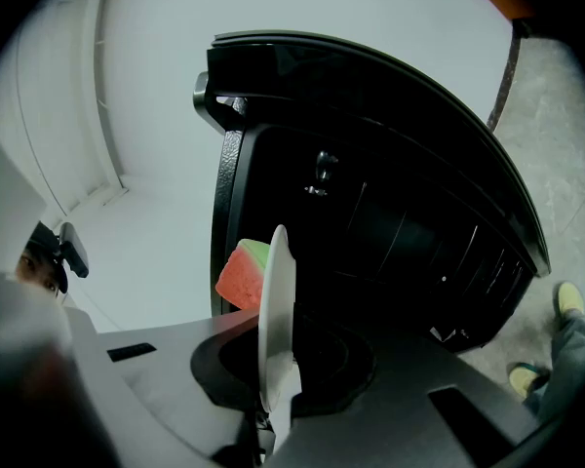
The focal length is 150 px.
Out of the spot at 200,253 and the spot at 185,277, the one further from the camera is the spot at 200,253.
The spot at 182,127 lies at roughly 64 cm from the camera.
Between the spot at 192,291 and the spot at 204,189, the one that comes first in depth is the spot at 192,291.
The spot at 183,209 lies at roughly 97 cm from the camera.
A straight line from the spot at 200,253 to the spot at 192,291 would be 23 cm long.
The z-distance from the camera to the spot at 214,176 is 87 cm.
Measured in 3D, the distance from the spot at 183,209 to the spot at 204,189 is 24 cm.
